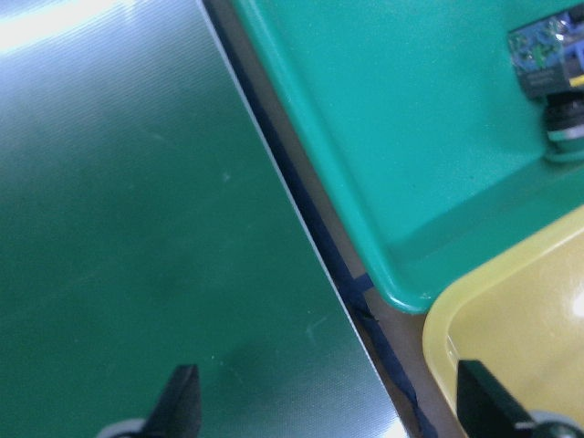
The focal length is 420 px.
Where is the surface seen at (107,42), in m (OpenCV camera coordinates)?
(-0.064, -0.061, 0.145)

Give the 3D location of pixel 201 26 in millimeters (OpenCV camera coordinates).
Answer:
(-32, -68, 149)

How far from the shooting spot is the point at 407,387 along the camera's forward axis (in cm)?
26.2

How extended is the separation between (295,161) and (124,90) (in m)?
0.10

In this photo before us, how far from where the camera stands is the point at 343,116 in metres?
0.23

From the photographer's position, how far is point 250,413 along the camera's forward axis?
6.83 inches

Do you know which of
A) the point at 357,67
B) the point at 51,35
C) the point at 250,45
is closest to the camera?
the point at 51,35

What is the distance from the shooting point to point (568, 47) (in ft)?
0.69

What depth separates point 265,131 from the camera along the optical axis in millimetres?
226

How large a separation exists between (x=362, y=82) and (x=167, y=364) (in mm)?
169

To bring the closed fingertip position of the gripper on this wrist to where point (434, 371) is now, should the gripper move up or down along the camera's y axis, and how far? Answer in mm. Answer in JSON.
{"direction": "down", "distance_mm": 26}

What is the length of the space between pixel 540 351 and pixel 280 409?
0.19 meters

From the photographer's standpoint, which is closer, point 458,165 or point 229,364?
point 229,364

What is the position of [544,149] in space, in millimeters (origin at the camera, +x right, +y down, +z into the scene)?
(149, -42, 252)

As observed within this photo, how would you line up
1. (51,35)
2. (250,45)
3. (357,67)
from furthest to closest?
1. (357,67)
2. (250,45)
3. (51,35)

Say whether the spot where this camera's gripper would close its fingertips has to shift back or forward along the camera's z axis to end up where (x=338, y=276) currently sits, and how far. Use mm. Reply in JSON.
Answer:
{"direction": "forward", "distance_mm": 85}

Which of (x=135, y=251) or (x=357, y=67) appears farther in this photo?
(x=357, y=67)

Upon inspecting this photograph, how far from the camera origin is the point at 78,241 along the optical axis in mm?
153

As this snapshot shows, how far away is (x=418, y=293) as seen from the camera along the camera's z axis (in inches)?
9.06

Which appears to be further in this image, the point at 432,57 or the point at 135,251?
the point at 432,57

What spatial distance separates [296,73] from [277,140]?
3.6 cm

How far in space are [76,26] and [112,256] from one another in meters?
0.08

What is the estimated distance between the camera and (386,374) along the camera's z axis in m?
0.26

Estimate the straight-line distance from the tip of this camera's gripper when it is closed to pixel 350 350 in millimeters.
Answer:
20

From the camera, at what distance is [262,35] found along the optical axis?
193 millimetres

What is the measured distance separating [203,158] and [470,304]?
190mm

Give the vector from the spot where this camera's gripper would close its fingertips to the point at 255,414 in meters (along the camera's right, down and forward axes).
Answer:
(-0.027, 0.023, 0.014)
